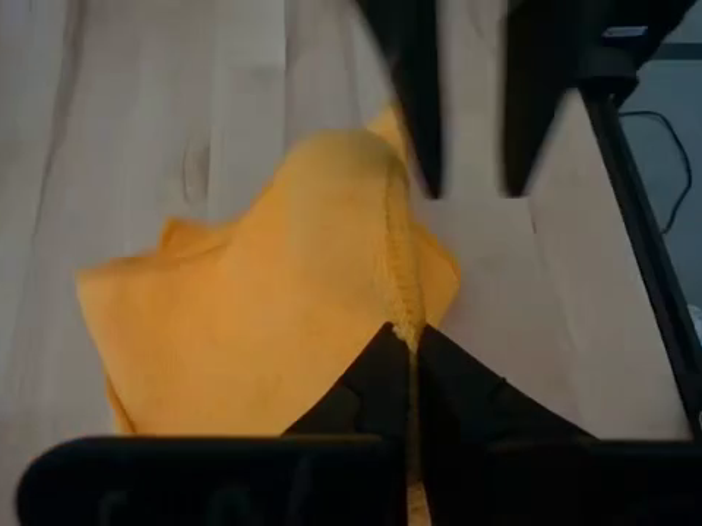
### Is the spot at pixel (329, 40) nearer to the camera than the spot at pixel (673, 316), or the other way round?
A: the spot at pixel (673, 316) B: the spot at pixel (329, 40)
A: the spot at pixel (673, 316)

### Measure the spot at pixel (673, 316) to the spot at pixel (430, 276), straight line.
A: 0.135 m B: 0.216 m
A: 0.135 m

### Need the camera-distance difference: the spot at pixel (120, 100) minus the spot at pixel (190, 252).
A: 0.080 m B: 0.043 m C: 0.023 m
B: 0.043 m

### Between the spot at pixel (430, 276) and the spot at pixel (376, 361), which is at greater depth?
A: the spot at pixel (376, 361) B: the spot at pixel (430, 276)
B: the spot at pixel (430, 276)

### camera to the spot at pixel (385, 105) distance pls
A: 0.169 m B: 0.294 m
B: 0.294 m

